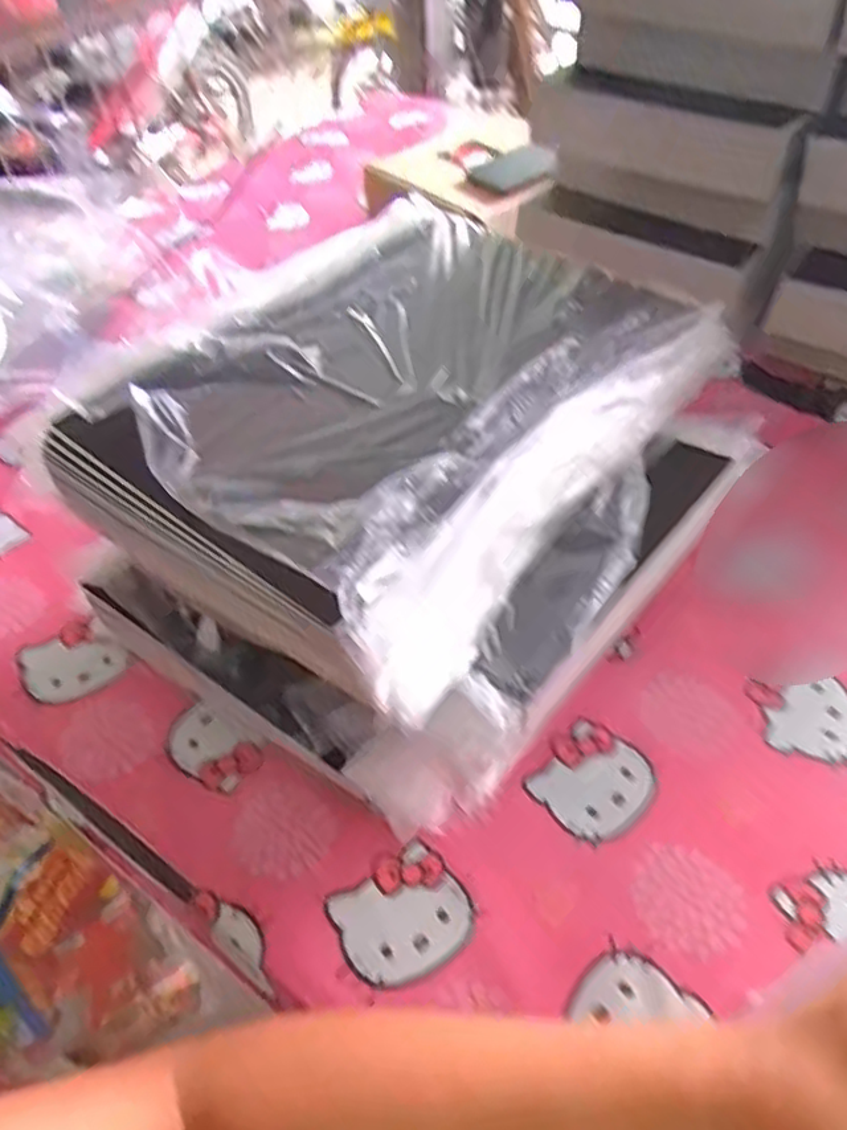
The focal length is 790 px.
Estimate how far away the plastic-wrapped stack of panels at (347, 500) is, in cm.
52.6
